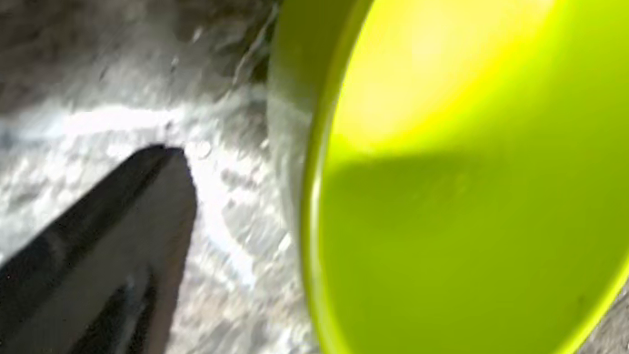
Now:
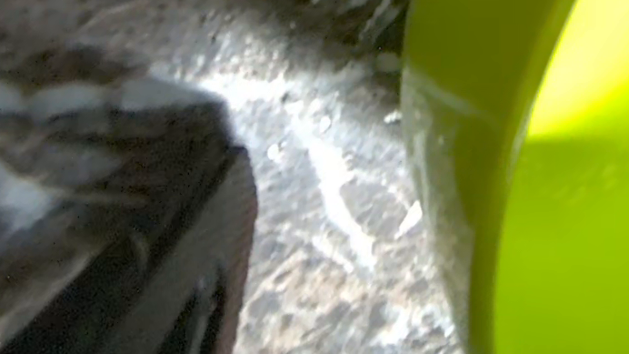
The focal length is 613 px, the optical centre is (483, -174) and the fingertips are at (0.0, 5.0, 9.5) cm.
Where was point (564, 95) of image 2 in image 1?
[417, 112]
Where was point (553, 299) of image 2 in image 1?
[406, 299]
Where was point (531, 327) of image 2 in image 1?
[377, 323]
